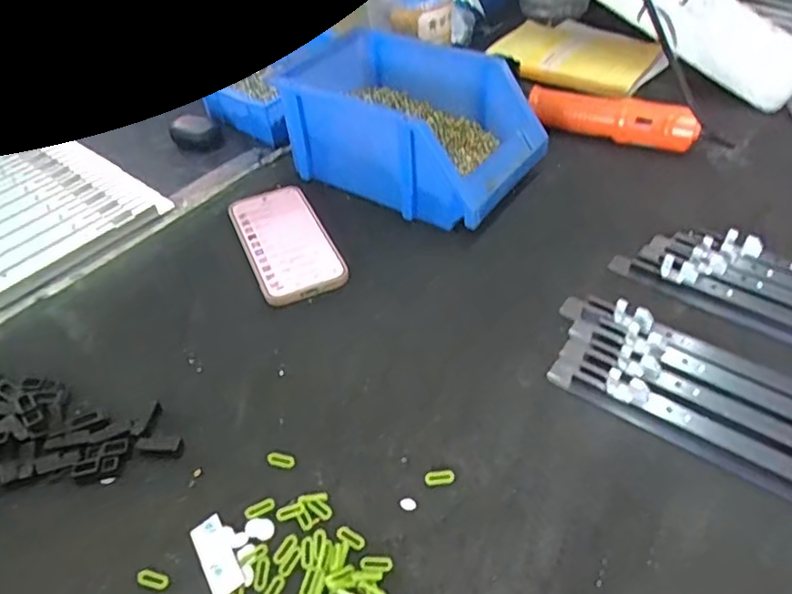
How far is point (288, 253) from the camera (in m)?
0.584
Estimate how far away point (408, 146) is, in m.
0.581
